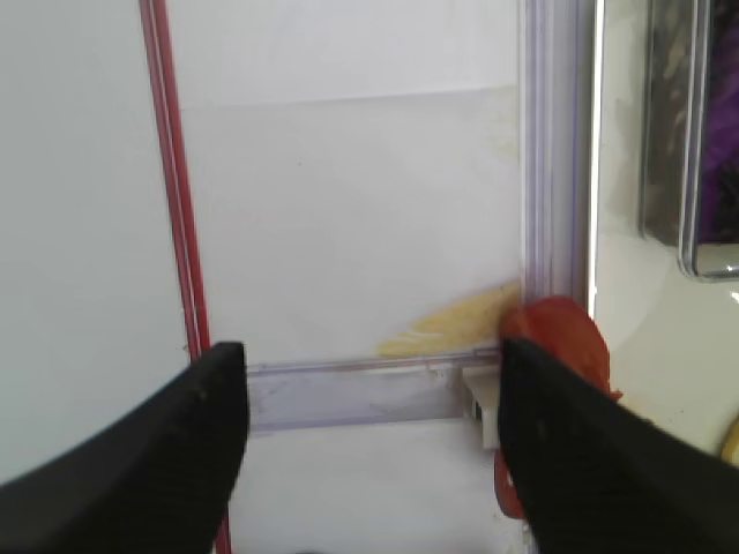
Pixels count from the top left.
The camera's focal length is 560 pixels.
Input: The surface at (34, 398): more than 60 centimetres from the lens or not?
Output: No.
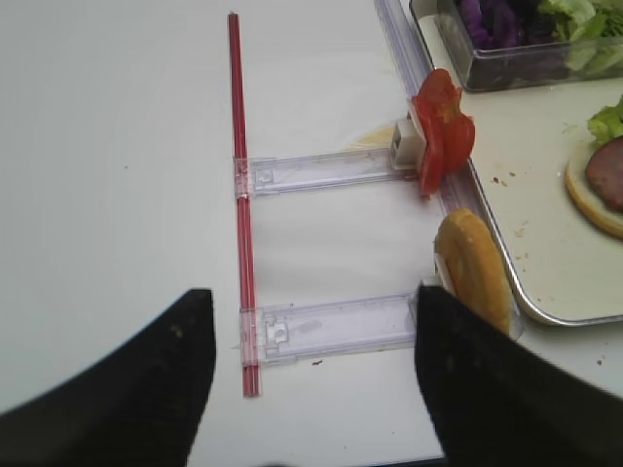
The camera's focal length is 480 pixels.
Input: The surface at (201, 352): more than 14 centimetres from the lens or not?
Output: No.
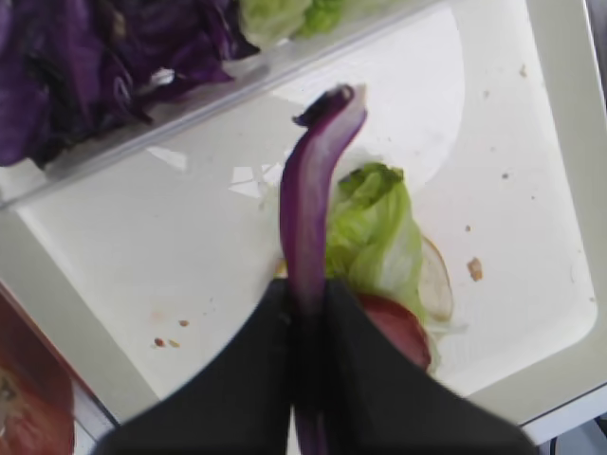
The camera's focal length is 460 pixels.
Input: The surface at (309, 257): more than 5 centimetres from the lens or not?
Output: Yes.
